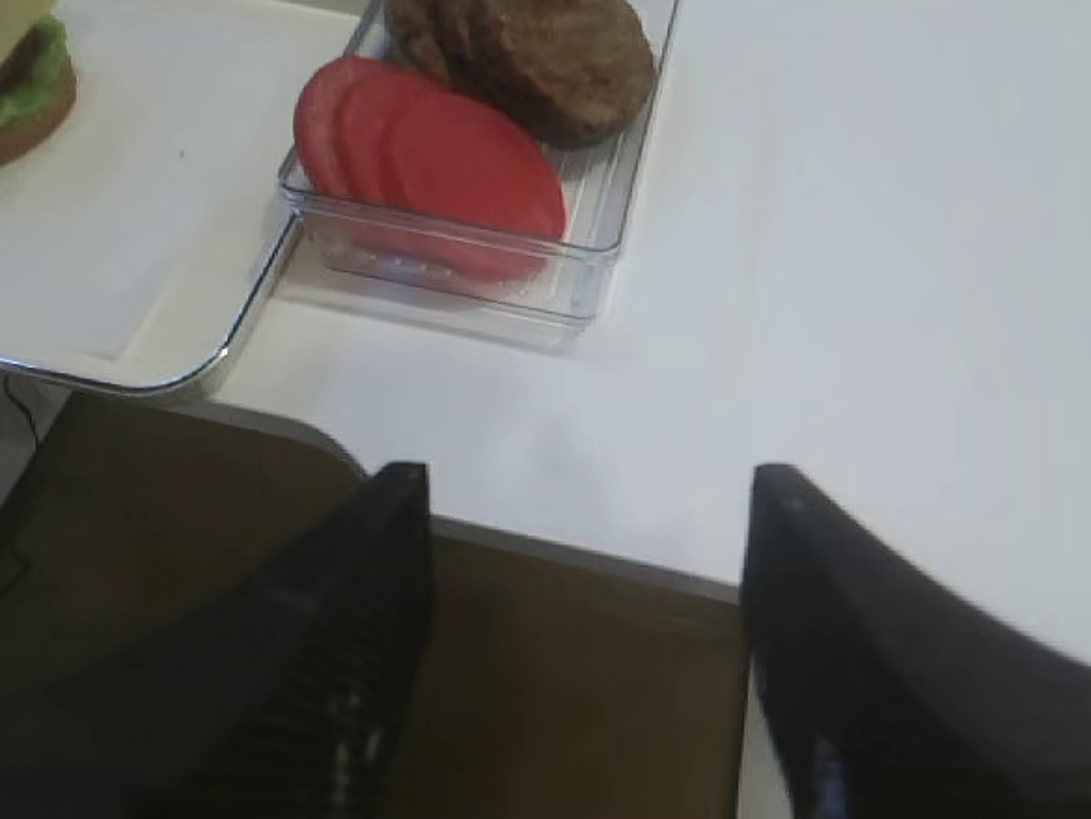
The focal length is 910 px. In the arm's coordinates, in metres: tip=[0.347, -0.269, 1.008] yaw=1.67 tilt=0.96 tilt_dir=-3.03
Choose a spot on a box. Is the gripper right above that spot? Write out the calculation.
Box: at (483, 129)
Where the gripper would land: (595, 765)
Offset right in the picture ≈ -0.046 m
Offset up in the picture ≈ 0.241 m
Picture right, in the arm's axes = (cos(yaw), sin(yaw)) = (cos(1.67), sin(1.67)) = (-0.099, 0.995)
Picture up, in the arm's axes = (-sin(yaw), cos(yaw)) = (-0.995, -0.099)
Move = offset right × picture right + offset up × picture up = -0.046 × (-0.099, 0.995) + 0.241 × (-0.995, -0.099) = (-0.235, -0.070) m
Target = tip + move = (0.347, -0.269) + (-0.235, -0.070) = (0.112, -0.339) m
Distance to move = √((-0.235)² + (-0.070)²) = 0.245 m
Lined up (within 0.02 m)? 0.245 ≥ 0.02, so no
